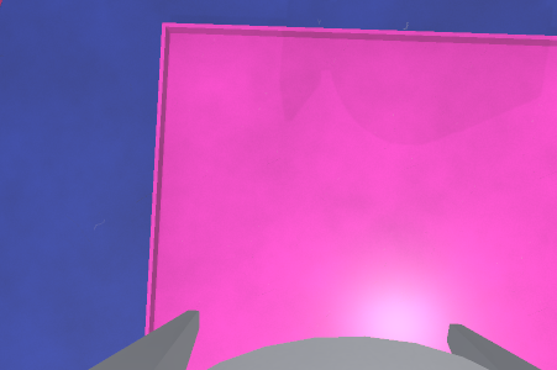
how far is the hand from the tray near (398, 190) at the finger tips
A: 9.4 cm B: 13.9 cm
B

how far is the hand from pixel (399, 16) at the finger tips
A: 78.8 cm B: 39.9 cm C: 10.3 cm D: 20.2 cm
D

how far is the hand from pixel (534, 358) at the finger tips
A: 17.4 cm B: 2.5 cm C: 9.2 cm D: 4.8 cm
A

how far is the hand from pixel (343, 121) at the finger tips
A: 15.3 cm B: 27.6 cm C: 8.5 cm D: 4.7 cm
A

